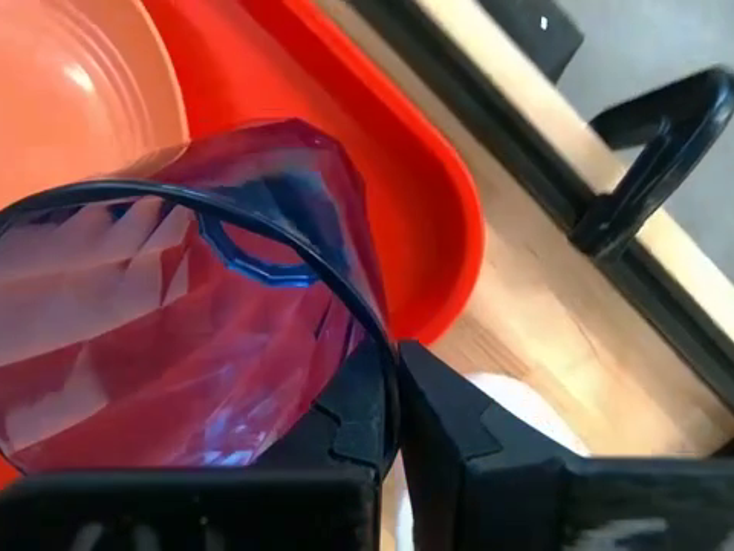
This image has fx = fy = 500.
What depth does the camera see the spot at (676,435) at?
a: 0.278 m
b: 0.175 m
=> a
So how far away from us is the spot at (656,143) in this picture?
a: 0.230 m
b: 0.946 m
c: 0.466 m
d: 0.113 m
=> a
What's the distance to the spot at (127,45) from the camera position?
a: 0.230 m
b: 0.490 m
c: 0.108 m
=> a
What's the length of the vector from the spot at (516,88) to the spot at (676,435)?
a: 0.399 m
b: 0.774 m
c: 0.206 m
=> c
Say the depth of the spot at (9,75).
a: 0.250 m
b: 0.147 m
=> a
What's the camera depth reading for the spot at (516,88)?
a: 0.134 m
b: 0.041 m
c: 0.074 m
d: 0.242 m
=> d
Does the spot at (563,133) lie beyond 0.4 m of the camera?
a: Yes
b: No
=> b
